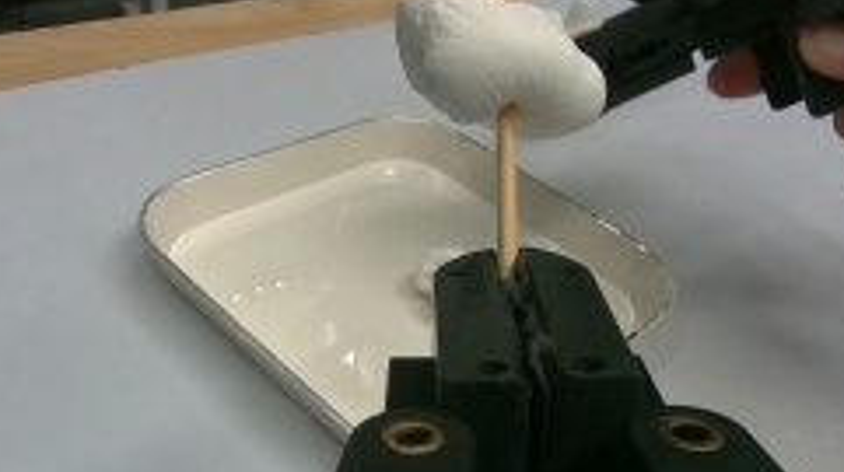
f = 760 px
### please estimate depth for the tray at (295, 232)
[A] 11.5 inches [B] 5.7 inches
[A] 11.5 inches

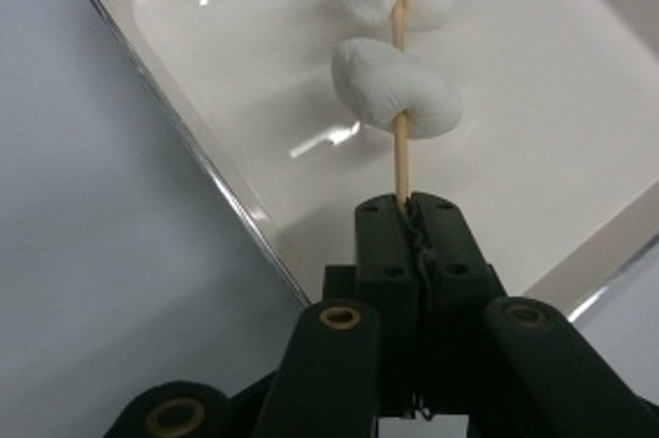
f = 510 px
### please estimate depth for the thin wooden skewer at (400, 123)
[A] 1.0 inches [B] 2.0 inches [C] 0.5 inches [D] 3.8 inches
[D] 3.8 inches

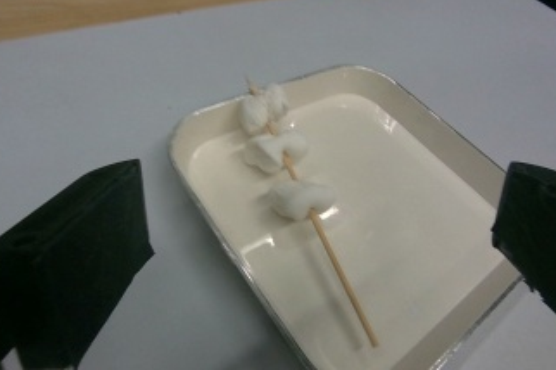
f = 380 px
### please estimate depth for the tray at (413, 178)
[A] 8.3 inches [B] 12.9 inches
[A] 8.3 inches

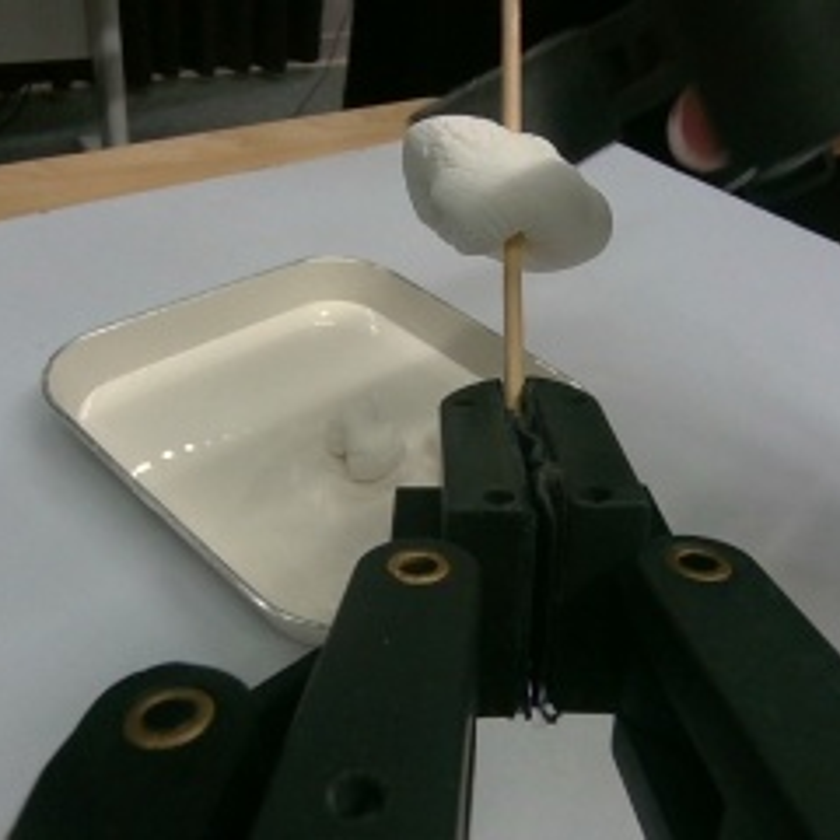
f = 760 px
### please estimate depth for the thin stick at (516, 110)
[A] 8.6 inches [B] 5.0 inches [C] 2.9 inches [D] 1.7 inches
[B] 5.0 inches

